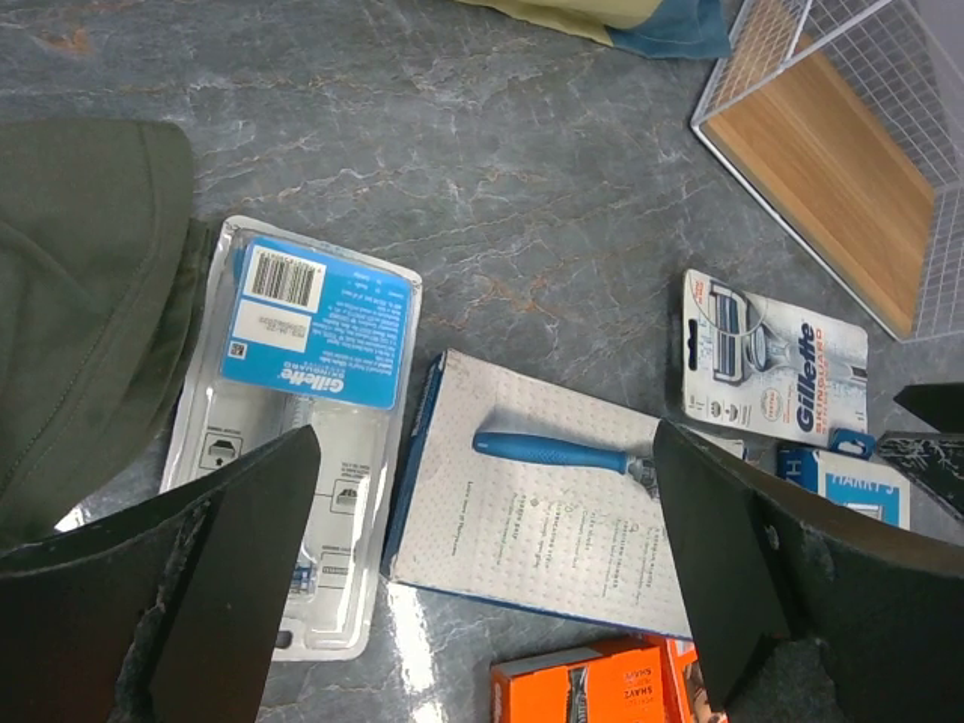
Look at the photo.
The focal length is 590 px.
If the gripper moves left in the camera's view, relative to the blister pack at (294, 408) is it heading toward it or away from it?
toward it
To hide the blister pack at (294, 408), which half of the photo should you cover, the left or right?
left
